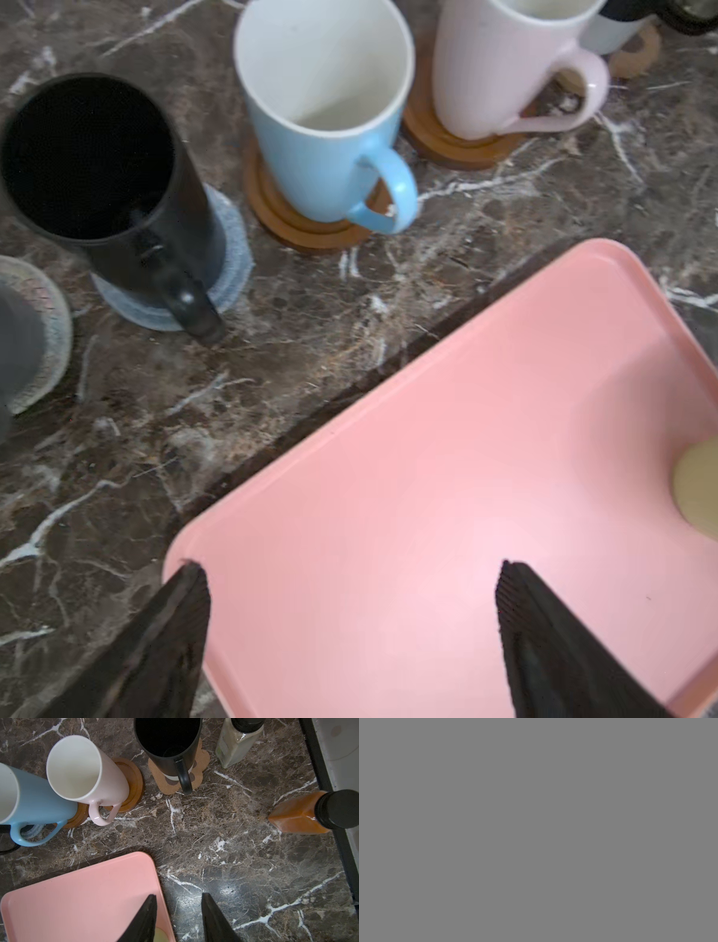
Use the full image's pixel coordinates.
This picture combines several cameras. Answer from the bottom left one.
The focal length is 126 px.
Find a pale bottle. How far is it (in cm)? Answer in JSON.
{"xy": [235, 743], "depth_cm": 18.3}
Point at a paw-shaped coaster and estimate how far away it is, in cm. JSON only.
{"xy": [201, 766], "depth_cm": 25.5}
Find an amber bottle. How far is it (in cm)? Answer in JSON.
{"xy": [297, 816], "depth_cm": 17.9}
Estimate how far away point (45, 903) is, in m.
0.292
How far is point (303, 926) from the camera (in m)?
0.243
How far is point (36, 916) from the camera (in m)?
0.295
